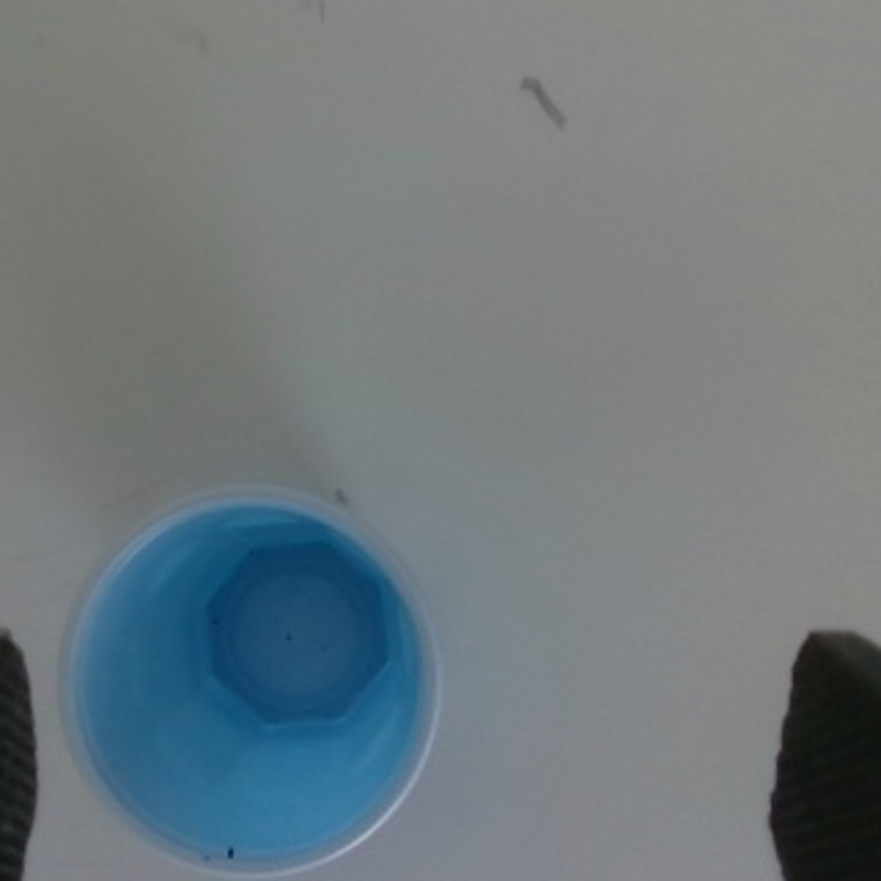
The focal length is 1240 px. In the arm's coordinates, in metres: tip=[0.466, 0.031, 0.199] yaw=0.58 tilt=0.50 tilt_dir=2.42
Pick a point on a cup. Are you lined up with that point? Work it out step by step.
Cup: pixel (253, 676)
Going straight down, the gripper lands at: (478, 607)
Error right in the image ≈ -0.058 m
Error up in the image ≈ -0.018 m
Image right, in the arm's axes = (cos(yaw), sin(yaw)) = (cos(0.58), sin(0.58)) = (0.836, 0.548)
Image up, in the arm's axes = (-sin(yaw), cos(yaw)) = (-0.548, 0.836)
Move = error right * image right + error up * image up = -0.058 * (0.836, 0.548) + (-0.018) * (-0.548, 0.836) = (-0.039, -0.047) m
New position = tip + move = (0.466, 0.031) + (-0.039, -0.047) = (0.427, -0.016) m
Distance to move = sqrt((-0.039)^2 + (-0.047)^2) = 0.061 m
Lined up (within 0.02 m)? 0.061 >= 0.02, so no
